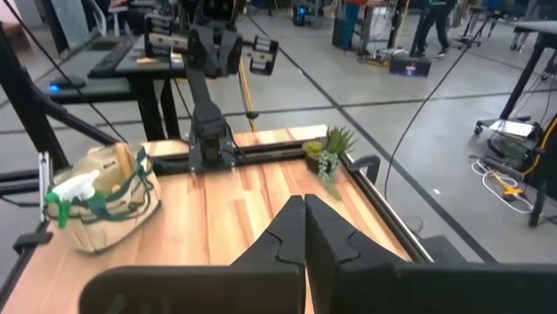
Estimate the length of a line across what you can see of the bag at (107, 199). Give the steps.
Physical size ≈ 17.8 cm
Endpoints: (80, 159), (130, 232)
Apparent size = √((130 - 80)² + (232 - 159)²) = 88 px
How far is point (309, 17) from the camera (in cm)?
661.9
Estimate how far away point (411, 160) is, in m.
2.364
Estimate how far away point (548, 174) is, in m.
1.899
